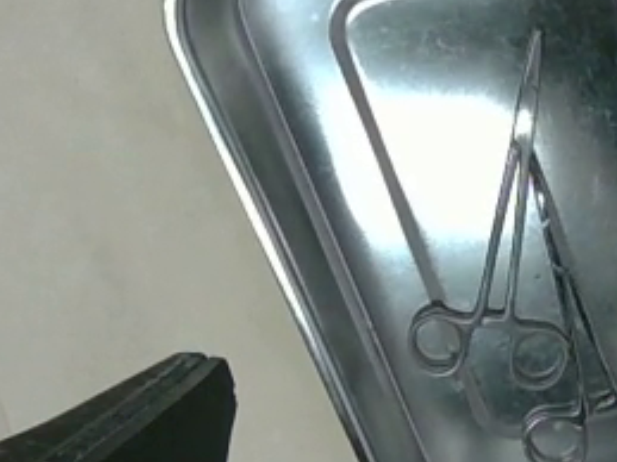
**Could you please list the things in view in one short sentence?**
A shiny metal tray, two scissor-like metal instruments, a pale surface and a dark gripper part are in view.

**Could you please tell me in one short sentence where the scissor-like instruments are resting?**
The scissor-like instruments are resting in the metal tray.

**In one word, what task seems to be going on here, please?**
Grasping

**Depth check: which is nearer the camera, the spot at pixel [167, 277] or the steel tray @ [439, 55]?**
the steel tray @ [439, 55]

